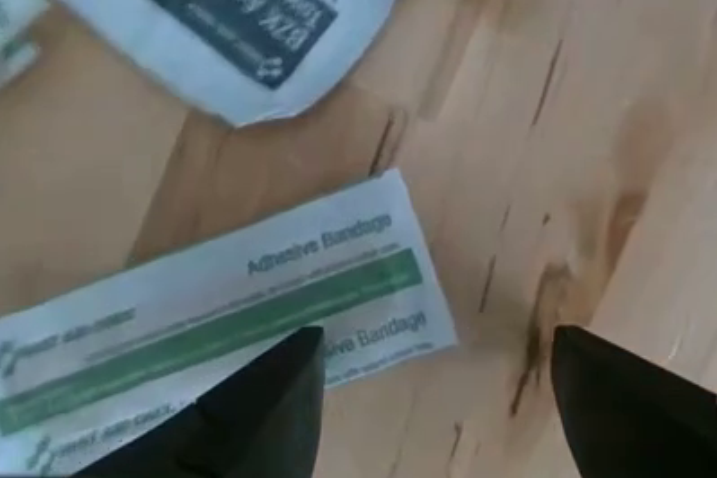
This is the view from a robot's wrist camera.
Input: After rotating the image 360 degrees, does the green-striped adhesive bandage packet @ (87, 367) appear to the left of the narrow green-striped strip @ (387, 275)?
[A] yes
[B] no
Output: A
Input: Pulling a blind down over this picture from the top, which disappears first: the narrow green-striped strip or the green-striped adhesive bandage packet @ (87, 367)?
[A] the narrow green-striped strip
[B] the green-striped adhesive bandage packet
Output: A
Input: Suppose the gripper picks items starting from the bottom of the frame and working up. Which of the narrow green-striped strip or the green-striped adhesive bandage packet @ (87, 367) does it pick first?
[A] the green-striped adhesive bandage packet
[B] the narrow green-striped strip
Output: A
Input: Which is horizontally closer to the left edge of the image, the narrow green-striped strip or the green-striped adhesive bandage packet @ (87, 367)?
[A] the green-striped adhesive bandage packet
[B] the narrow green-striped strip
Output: A
